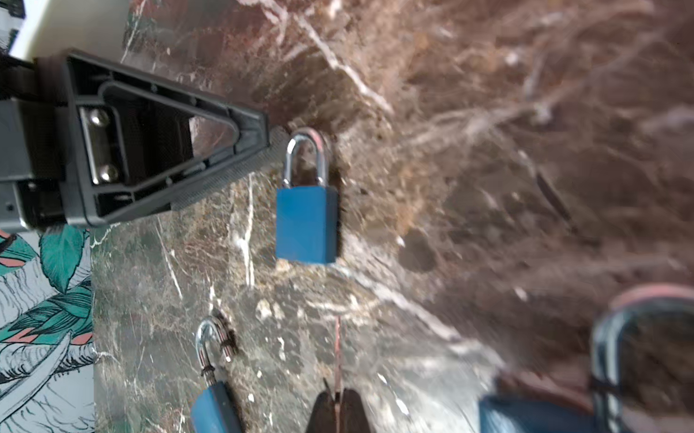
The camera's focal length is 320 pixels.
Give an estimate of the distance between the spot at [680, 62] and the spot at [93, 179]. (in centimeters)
19.3 cm
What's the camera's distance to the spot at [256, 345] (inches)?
7.9 in
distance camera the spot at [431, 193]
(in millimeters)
123 mm
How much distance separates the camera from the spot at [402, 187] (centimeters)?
13.2 cm
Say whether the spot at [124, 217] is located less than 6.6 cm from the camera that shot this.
no
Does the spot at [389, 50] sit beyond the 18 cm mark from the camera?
no
